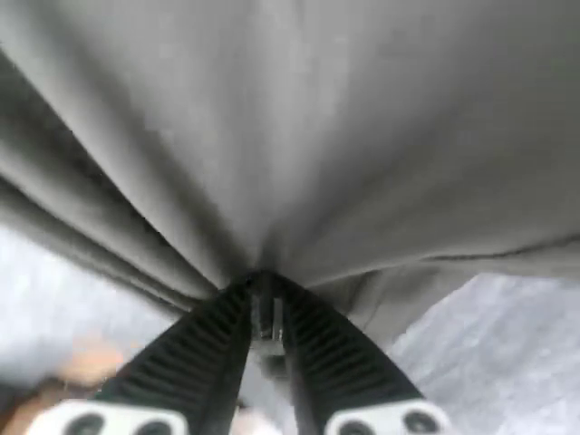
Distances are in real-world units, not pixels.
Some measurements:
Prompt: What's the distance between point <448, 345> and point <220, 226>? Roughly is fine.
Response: Best guess: 86 millimetres.

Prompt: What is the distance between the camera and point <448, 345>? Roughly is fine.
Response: Looks like 138 millimetres.

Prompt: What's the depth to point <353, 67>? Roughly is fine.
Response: Somewhere near 99 millimetres.

